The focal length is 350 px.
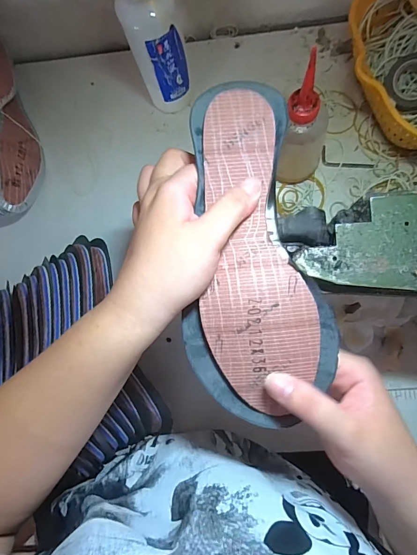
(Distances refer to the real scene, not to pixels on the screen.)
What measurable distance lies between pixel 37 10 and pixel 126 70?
0.11m

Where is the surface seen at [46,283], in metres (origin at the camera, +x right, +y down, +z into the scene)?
(-0.184, 0.007, 0.399)

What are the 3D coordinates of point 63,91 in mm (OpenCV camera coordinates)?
(-192, -246, 465)

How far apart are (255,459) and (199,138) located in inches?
11.47

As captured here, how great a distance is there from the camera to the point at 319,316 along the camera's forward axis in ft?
0.78

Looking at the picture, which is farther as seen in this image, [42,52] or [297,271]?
[42,52]

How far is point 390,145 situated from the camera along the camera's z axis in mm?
420

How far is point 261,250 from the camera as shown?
23.8 cm

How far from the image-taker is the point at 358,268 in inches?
9.45

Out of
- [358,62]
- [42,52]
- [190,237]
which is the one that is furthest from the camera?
[42,52]

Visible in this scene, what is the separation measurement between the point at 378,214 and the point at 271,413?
0.16 m

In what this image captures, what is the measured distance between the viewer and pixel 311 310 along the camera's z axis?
0.23m

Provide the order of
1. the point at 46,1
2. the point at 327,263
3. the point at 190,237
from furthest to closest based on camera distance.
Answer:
the point at 46,1
the point at 327,263
the point at 190,237

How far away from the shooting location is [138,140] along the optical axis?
1.496 ft

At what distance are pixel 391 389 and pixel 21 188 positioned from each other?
1.609 feet

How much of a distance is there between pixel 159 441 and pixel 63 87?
457mm

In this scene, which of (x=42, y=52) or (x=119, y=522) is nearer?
(x=119, y=522)

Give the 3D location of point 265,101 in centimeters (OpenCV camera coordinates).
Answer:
(4.1, -12.6, 25.1)

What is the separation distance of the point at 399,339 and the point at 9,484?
0.39 metres

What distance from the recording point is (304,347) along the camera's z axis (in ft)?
0.78

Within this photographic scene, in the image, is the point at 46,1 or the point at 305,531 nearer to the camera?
the point at 305,531

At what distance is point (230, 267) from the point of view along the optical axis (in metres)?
0.24

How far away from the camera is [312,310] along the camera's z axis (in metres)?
0.23
